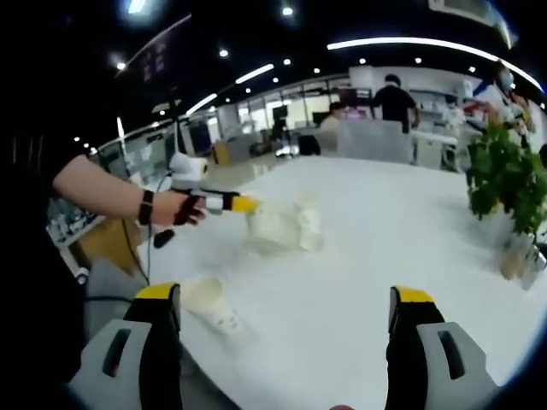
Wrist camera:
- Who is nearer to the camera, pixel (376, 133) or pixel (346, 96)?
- Pixel (376, 133) is closer to the camera.
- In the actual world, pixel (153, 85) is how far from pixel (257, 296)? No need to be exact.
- 17 feet
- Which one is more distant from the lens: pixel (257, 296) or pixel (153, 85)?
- Pixel (153, 85), it's more distant.
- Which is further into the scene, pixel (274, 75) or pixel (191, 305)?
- It's pixel (274, 75).
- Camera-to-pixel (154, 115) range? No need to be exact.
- 13 feet, roughly.
